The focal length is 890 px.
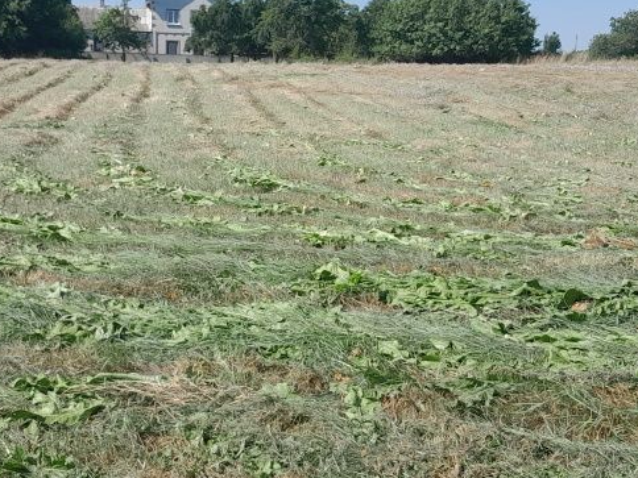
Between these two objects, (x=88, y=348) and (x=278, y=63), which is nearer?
(x=88, y=348)

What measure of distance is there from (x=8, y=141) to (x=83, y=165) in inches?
136

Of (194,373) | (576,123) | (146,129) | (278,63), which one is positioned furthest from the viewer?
(278,63)

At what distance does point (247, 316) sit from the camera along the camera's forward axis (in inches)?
269

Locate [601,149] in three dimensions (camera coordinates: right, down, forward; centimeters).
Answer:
(622, -198, 1968)

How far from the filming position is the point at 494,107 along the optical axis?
2886cm

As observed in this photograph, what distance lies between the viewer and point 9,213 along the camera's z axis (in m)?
10.5

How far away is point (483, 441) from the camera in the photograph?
508 centimetres

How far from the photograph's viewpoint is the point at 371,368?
5.92 meters

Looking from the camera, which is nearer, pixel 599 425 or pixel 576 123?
pixel 599 425

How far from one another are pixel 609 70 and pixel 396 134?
1126 inches

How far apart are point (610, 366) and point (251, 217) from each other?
19.1 feet

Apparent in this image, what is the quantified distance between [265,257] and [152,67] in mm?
43627

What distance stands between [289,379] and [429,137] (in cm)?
1557

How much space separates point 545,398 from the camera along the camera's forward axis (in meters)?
5.64

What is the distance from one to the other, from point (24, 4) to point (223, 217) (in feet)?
196

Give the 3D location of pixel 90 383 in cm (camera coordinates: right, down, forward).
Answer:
(-144, 91, 556)

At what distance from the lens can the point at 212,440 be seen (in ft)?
16.6

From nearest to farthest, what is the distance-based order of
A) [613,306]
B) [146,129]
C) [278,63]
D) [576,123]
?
1. [613,306]
2. [146,129]
3. [576,123]
4. [278,63]

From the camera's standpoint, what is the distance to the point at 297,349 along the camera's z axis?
6.19 m

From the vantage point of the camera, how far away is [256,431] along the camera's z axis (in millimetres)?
5105

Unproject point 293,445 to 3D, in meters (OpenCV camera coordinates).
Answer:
(-0.15, 1.16, 4.99)

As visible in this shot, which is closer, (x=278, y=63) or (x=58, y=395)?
(x=58, y=395)
